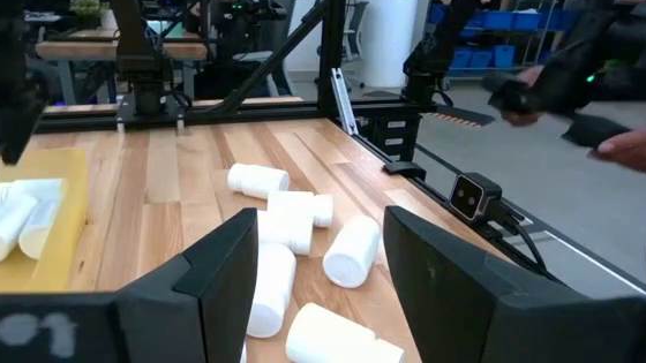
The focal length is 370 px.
Query: Is the bottle seen at <351, 254> small enough across to fit a 3 inches opening?
Result: Yes
Query: Range to the bottle seen at <351, 254>? (in inches) No need to be exact.
Result: 13 inches
